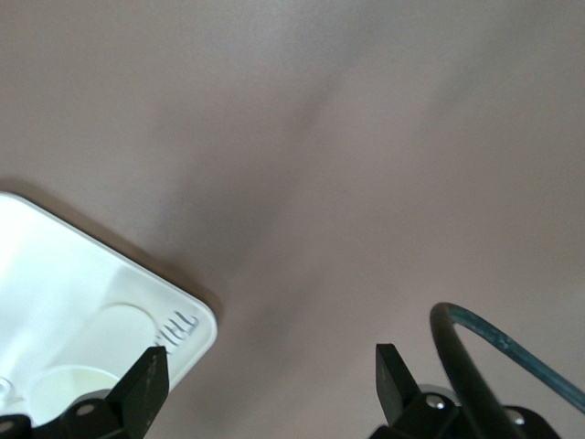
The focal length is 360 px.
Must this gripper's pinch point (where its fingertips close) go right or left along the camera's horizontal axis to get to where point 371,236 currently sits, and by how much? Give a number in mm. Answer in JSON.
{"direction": "right", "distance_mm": 77}

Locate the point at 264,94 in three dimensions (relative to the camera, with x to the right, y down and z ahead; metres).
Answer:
(-0.022, -0.091, 0.254)

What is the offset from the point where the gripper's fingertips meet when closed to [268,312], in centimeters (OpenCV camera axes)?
(-1.4, 2.5, 16.5)

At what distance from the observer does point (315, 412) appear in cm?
38.6

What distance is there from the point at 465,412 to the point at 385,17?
0.241 m

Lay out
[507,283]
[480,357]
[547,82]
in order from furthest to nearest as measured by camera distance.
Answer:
1. [480,357]
2. [507,283]
3. [547,82]

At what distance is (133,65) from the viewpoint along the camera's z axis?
0.240 m

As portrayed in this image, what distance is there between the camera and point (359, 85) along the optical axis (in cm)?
25.6

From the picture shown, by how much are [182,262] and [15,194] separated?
13.5 cm

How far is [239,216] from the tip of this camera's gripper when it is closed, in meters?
0.145

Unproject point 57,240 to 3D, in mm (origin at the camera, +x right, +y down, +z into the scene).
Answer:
(-191, 15, 282)

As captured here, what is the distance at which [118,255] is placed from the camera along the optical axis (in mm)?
288

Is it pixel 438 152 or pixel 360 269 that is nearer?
pixel 438 152

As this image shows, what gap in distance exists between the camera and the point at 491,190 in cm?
29.7

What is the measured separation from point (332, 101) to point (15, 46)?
21.4 centimetres

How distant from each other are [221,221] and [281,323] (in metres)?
0.116

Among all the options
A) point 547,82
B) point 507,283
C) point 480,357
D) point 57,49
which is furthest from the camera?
point 480,357

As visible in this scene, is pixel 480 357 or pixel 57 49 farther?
pixel 480 357

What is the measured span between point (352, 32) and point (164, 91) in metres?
0.137

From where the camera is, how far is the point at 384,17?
0.790 ft

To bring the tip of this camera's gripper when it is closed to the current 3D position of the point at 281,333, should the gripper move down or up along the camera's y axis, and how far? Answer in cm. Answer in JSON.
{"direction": "down", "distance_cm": 4.8}

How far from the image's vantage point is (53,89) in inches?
9.54

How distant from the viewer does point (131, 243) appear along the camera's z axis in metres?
0.292

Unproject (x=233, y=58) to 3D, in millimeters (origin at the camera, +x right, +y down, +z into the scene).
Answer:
(-42, -112, 243)

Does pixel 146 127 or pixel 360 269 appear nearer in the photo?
pixel 146 127

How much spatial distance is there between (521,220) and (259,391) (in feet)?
0.993

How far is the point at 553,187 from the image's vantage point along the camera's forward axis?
300 mm
